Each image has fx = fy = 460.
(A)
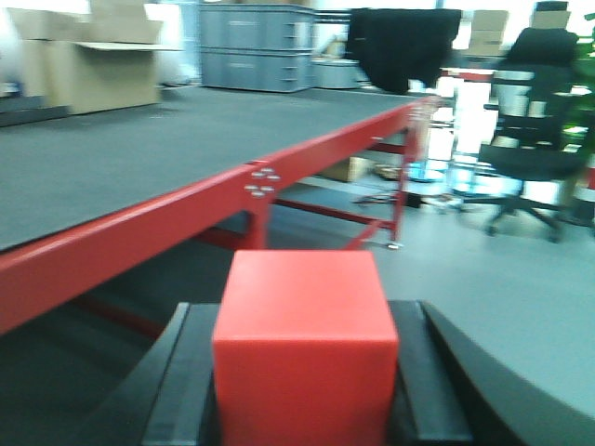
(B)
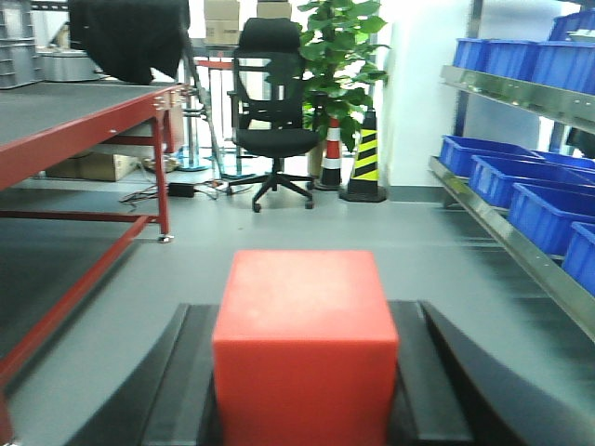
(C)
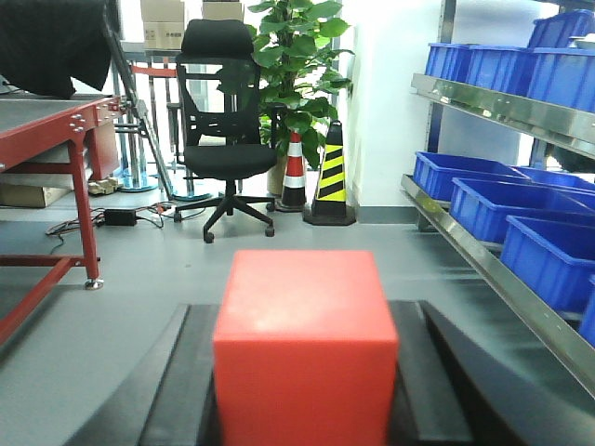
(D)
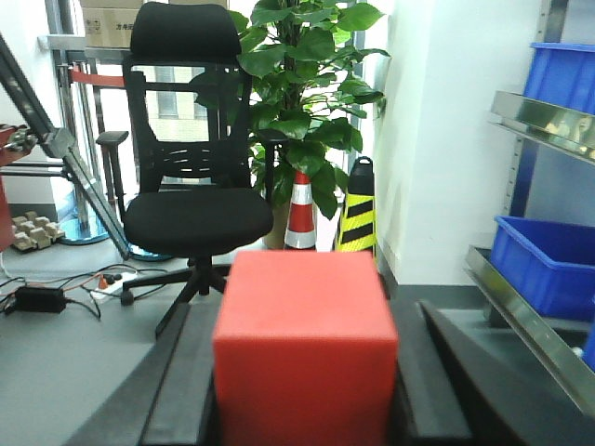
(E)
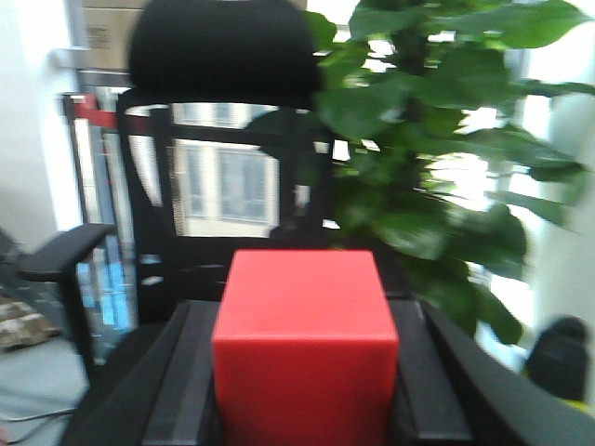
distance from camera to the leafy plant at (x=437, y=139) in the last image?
Approximately 0.91 m.
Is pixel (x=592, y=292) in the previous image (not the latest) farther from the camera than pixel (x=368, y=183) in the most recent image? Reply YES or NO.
YES.
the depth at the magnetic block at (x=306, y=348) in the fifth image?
Approximately 0.08 m.
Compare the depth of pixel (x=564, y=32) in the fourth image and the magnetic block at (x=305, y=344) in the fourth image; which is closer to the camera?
The magnetic block at (x=305, y=344) in the fourth image.
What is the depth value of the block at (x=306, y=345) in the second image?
Approximately 0.08 m.
